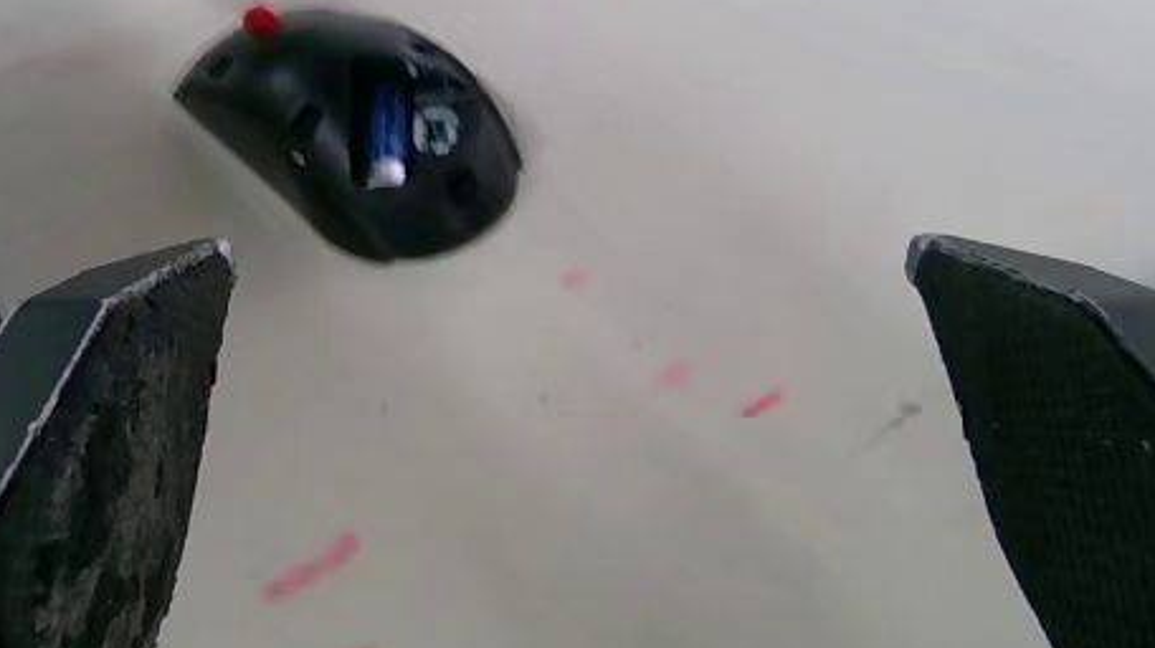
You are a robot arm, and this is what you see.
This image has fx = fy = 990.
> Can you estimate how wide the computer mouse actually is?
Approx. 58 mm.
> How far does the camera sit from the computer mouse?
Approx. 253 mm.
